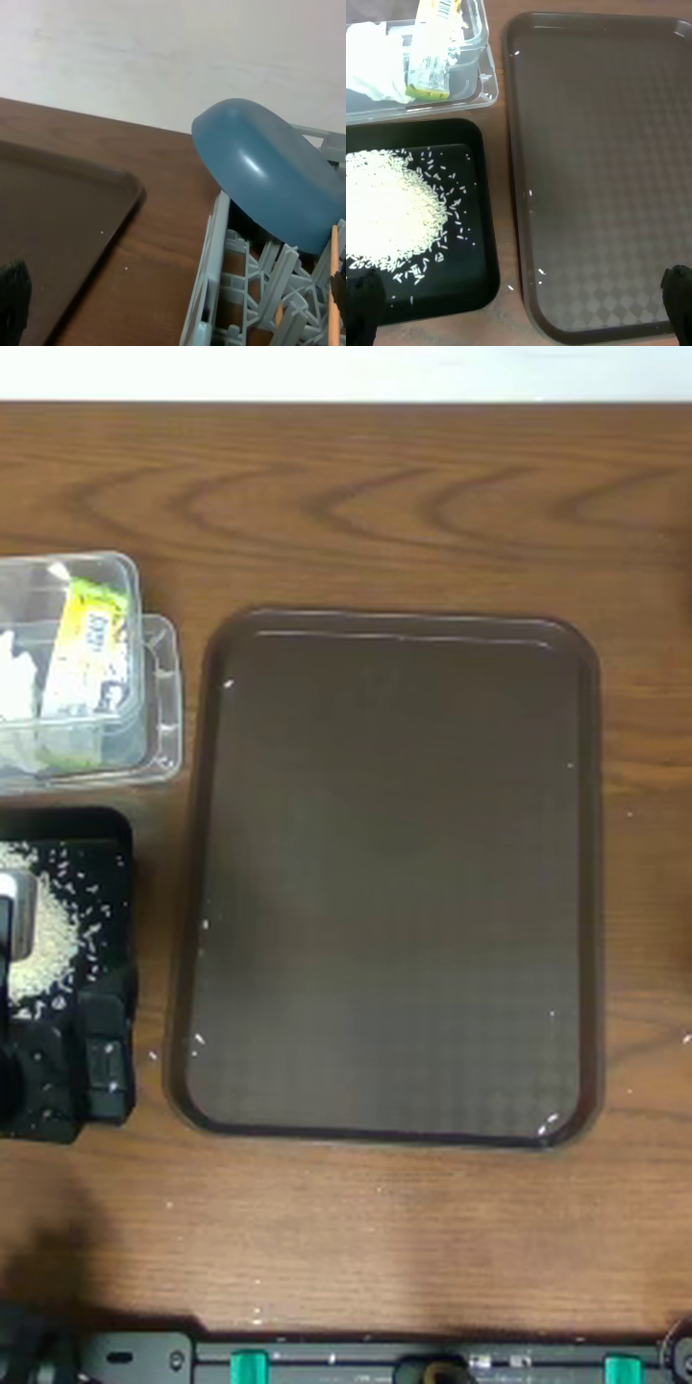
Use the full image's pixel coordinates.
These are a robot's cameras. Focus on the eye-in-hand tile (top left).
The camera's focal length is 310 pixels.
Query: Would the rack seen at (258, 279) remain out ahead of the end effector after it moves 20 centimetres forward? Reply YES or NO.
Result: NO
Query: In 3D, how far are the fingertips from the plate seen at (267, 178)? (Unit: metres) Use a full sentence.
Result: Right now, the plate seen at (267, 178) is 0.191 metres from the gripper tips.
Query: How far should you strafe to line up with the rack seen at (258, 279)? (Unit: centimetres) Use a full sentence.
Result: For the fingers to line up with the rack seen at (258, 279), the hand should shift 8.1 centimetres right.
